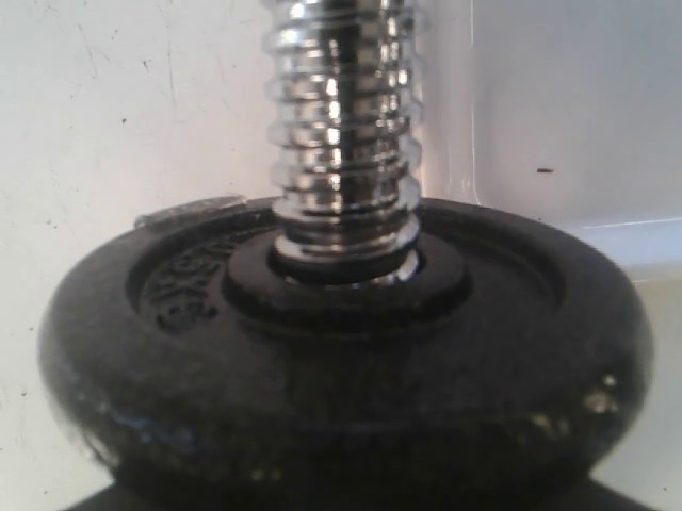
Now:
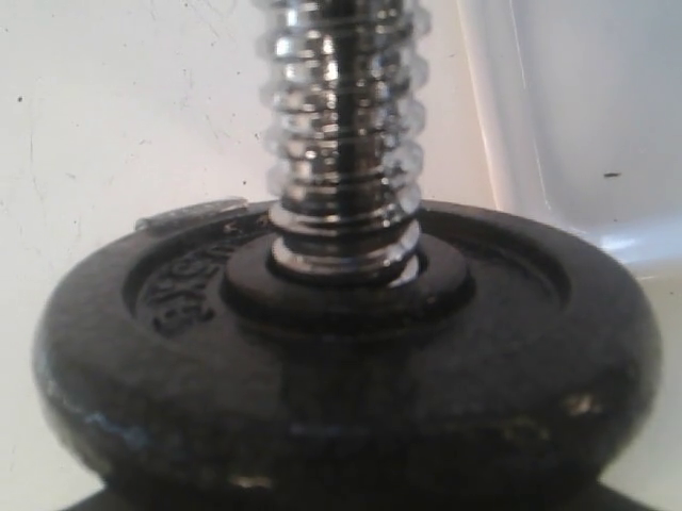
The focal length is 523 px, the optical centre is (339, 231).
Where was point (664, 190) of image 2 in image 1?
[593, 193]
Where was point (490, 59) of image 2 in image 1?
[440, 17]
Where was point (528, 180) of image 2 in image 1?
[460, 164]
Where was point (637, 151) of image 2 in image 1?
[575, 149]
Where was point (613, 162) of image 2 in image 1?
[549, 157]
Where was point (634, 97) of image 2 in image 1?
[582, 89]
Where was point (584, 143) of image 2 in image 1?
[524, 132]
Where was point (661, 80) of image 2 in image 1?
[611, 75]
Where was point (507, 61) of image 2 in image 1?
[458, 23]
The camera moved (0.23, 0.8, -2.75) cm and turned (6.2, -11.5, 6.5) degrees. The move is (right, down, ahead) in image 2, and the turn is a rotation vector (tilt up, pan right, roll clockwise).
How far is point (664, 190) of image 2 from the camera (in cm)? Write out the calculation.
In image 1: (593, 193)
Lens distortion: small
Corrected for the turn = (593, 193) rotated by (-6.2, 11.5, -6.5) degrees = (733, 210)
Disparity in x = 733 − 664 = 69 px
Pixels from centre = 733 − 339 = 394 px
Depth = (focal length × move right − pixels from centre × move ahead) ÷ disparity = (523 × 0.23 − 394 × (-2.75)) ÷ 69 = (120.29 − (-1083.5)) ÷ 69 = 1203.79 ÷ 69 = 17.4 cm
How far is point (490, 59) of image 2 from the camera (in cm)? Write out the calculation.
In image 1: (440, 17)
Lens distortion: small
Corrected for the turn = (440, 17) rotated by (-6.2, 11.5, -6.5) degrees = (525, 55)
Disparity in x = 525 − 490 = 35 px
Pixels from centre = 525 − 339 = 186 px
Depth = (focal length × move right − pixels from centre × move ahead) ÷ disparity = (523 × 0.23 − 186 × (-2.75)) ÷ 35 = (120.29 − (-511.5)) ÷ 35 = 631.79 ÷ 35 = 18.1 cm
